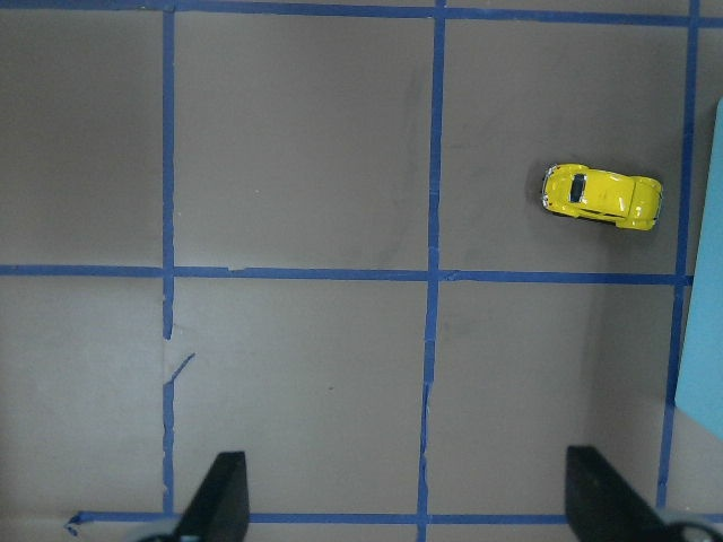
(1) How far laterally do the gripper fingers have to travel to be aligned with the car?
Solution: The lateral move that lines the hand up with the car is 175mm right.
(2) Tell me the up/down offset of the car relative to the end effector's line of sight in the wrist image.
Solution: From the hand camera's perspective, the car is offset from the gripper centerline by 94mm up.
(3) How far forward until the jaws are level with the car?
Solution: Depth-wise, along the approach, the car lies in front of the fingers by 313mm.
